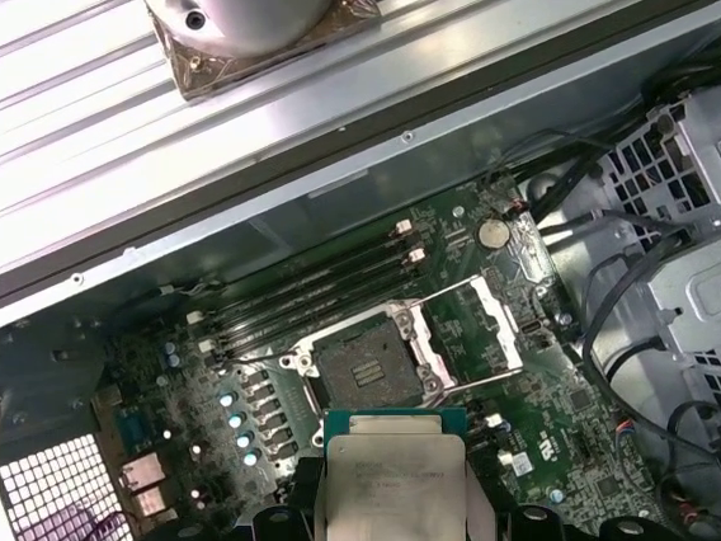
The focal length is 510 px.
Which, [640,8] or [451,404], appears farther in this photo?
[451,404]

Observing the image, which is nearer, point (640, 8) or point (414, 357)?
point (640, 8)

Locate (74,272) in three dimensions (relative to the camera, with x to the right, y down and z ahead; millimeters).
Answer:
(-110, 1, 194)

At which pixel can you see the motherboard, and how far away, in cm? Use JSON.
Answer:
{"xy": [205, 368], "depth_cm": 33.6}

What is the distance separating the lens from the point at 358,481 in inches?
5.97

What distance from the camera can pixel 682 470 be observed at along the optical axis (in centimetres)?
31.5

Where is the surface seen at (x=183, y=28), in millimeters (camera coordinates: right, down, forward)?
(-123, -167, 352)

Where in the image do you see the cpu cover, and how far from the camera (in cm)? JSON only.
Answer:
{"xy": [480, 337], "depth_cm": 33.2}

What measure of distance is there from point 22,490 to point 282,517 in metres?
0.193

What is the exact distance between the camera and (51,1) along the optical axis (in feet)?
1.287

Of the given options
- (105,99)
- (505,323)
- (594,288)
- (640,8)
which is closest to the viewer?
(640,8)

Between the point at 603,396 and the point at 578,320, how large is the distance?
53 millimetres

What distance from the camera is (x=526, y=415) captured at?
326 mm

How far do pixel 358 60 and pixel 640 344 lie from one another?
286 mm

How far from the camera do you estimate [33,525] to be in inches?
8.97

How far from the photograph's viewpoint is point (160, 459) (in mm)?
306

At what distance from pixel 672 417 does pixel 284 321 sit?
0.256 metres

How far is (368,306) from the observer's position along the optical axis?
1.100 ft

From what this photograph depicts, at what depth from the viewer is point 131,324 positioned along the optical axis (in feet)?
1.069

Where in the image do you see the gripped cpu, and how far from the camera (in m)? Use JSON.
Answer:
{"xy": [391, 498], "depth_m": 0.151}
